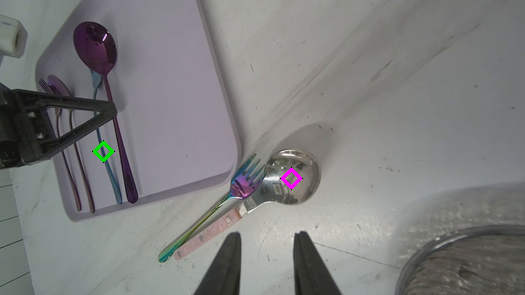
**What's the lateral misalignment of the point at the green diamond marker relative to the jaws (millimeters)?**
left 241

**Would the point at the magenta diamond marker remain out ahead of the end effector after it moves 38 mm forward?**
yes

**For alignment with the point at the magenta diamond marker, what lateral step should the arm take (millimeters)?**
right 15

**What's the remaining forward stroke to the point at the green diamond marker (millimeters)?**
183

